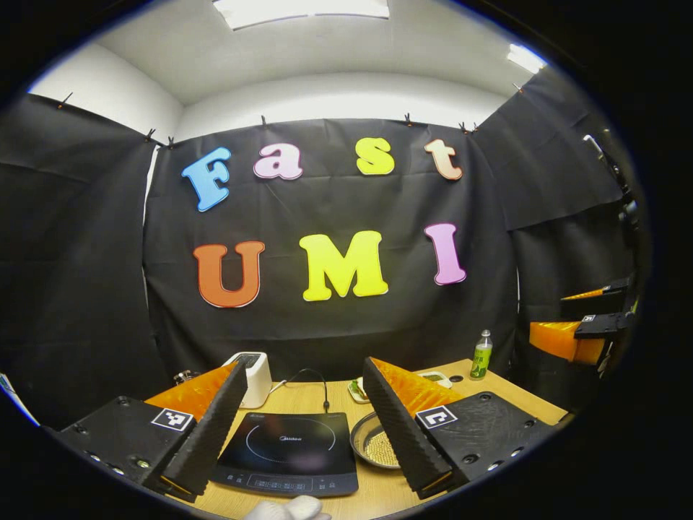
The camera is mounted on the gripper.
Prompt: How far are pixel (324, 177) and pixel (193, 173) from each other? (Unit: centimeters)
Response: 63.2 centimeters

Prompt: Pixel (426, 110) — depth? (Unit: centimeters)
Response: 107.7 centimeters

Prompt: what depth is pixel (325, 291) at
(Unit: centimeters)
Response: 88.1 centimeters

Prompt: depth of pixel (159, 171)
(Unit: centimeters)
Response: 79.3 centimeters

